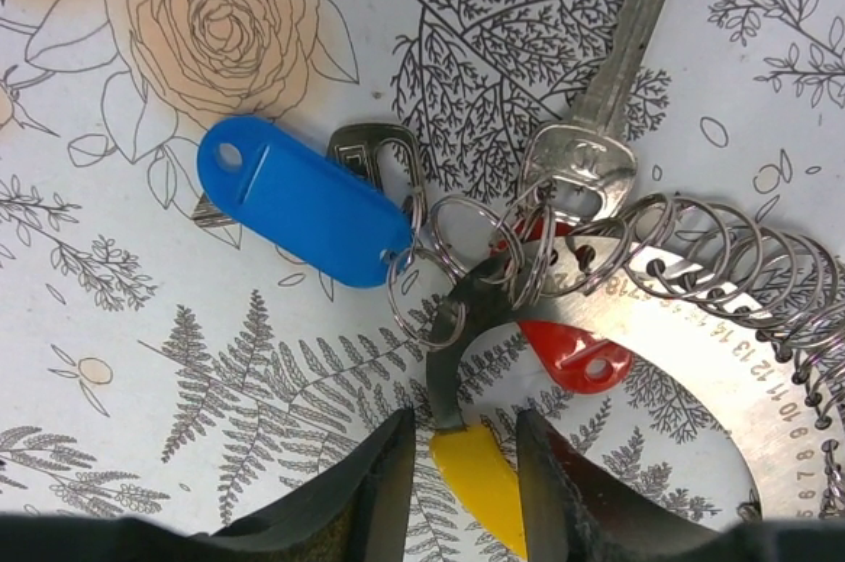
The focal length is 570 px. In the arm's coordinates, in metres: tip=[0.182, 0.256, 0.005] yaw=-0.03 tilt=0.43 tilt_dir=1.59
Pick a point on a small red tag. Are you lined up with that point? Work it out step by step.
Small red tag: pixel (577, 355)
Going straight down, the gripper lands at: (466, 418)
Offset right in the image ≈ 0.027 m
Offset up in the image ≈ 0.019 m
Image right, in the arm's axes = (cos(yaw), sin(yaw)) = (cos(-0.03), sin(-0.03)) = (1.000, -0.030)
Image up, in the arm's axes = (-sin(yaw), cos(yaw)) = (0.030, 1.000)
Move = offset right * image right + offset up * image up = 0.027 * (1.000, -0.030) + 0.019 * (0.030, 1.000) = (0.028, 0.018) m
New position = tip + move = (0.182, 0.256) + (0.028, 0.018) = (0.210, 0.274) m
Length of the move = sqrt(0.028^2 + 0.018^2) = 0.033 m
Lined up (within 0.02 m)? 0.033 >= 0.02, so no
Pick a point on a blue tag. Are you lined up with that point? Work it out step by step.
Blue tag: pixel (305, 199)
Going straight down, the gripper lands at: (466, 418)
Offset right in the image ≈ -0.034 m
Offset up in the image ≈ 0.058 m
Image right, in the arm's axes = (cos(yaw), sin(yaw)) = (cos(-0.03), sin(-0.03)) = (1.000, -0.030)
Image up, in the arm's axes = (-sin(yaw), cos(yaw)) = (0.030, 1.000)
Move = offset right * image right + offset up * image up = -0.034 * (1.000, -0.030) + 0.058 * (0.030, 1.000) = (-0.032, 0.059) m
New position = tip + move = (0.182, 0.256) + (-0.032, 0.059) = (0.150, 0.315) m
Length of the move = sqrt((-0.032)^2 + 0.059^2) = 0.067 m
Lined up (within 0.02 m)? 0.067 >= 0.02, so no
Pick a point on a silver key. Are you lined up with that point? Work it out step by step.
Silver key: pixel (587, 126)
Going straight down, the gripper lands at: (466, 418)
Offset right in the image ≈ 0.026 m
Offset up in the image ≈ 0.072 m
Image right, in the arm's axes = (cos(yaw), sin(yaw)) = (cos(-0.03), sin(-0.03)) = (1.000, -0.030)
Image up, in the arm's axes = (-sin(yaw), cos(yaw)) = (0.030, 1.000)
Move = offset right * image right + offset up * image up = 0.026 * (1.000, -0.030) + 0.072 * (0.030, 1.000) = (0.028, 0.071) m
New position = tip + move = (0.182, 0.256) + (0.028, 0.071) = (0.210, 0.327) m
Length of the move = sqrt(0.028^2 + 0.071^2) = 0.076 m
Lined up (within 0.02 m)? 0.076 >= 0.02, so no
